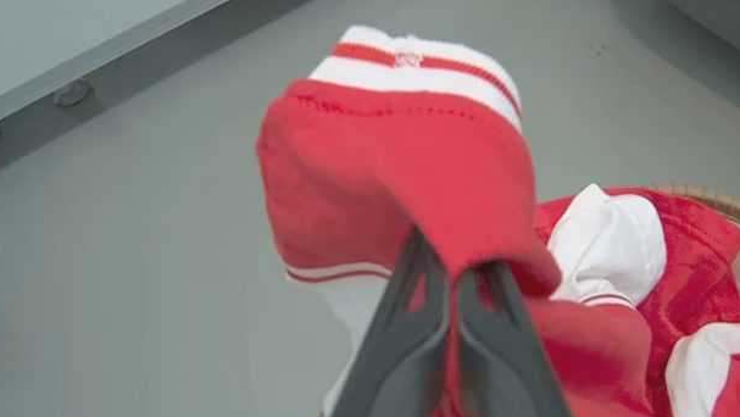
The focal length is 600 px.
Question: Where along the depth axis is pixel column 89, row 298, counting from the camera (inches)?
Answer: It's roughly 20.0 inches from the lens.

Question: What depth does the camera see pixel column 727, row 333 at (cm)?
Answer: About 29.0 centimetres.

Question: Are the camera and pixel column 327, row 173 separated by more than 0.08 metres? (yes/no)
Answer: yes

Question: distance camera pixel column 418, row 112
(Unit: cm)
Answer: 11.0 centimetres or so.

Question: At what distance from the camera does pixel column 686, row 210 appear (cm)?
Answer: Its depth is about 28.3 centimetres.

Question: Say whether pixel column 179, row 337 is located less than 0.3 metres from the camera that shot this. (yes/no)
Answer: no

